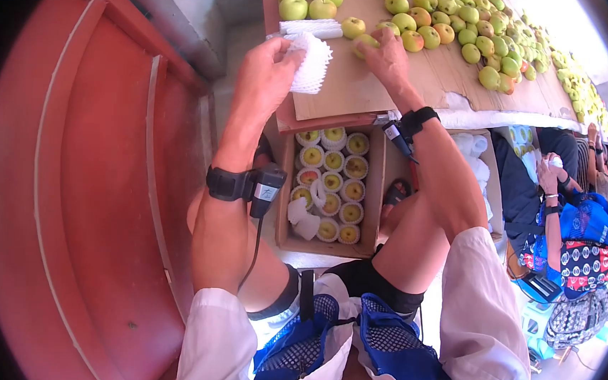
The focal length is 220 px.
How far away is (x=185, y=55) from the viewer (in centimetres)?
57.4

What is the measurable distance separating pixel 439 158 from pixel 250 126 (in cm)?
25.3

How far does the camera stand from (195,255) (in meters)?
0.26

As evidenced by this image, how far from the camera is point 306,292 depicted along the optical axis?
44.7 centimetres

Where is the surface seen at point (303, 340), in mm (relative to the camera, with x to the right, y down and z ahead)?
(-2, 226, 273)

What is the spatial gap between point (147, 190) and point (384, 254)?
563mm

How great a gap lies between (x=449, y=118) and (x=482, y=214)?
10.00 inches

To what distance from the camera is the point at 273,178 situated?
0.817 ft

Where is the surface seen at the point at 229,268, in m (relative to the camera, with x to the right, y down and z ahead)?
(-0.105, 0.110, 0.283)

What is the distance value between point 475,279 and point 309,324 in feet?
0.88

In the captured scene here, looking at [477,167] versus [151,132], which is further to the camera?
[477,167]

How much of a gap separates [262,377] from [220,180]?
0.26 metres

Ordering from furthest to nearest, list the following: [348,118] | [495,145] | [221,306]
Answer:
[495,145] > [348,118] > [221,306]

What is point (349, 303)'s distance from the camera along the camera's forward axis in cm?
40.3

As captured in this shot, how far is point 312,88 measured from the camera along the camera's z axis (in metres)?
0.28

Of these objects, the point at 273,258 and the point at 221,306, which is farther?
the point at 273,258

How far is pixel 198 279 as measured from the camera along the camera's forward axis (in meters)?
0.27

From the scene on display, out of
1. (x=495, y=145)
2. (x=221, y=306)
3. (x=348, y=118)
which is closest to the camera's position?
(x=221, y=306)

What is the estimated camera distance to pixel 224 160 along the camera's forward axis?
22.6 centimetres

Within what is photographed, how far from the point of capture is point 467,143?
0.57 m

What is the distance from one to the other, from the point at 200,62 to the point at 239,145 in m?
0.70

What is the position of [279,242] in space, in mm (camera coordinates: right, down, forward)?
(-64, 140, 570)
